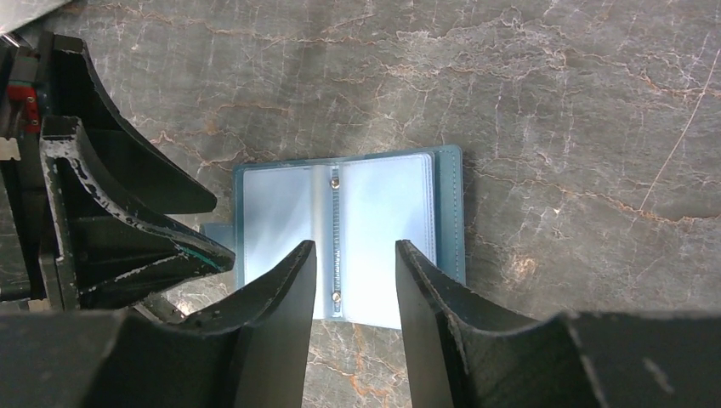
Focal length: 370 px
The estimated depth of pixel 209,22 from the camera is 27.3 cm.
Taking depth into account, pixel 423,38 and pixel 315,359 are 21.4 cm apart.
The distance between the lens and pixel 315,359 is 24.1 cm.
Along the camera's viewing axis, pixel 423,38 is 21.9 cm out.
